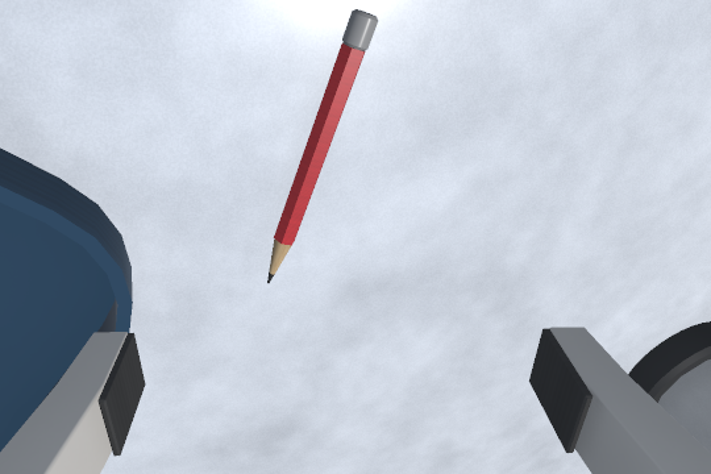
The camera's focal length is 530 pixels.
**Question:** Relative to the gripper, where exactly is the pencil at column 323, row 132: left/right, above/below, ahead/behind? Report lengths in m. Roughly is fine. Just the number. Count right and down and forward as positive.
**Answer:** (0.00, -0.03, 0.09)

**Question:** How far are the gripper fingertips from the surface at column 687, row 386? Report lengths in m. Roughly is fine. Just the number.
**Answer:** 0.33

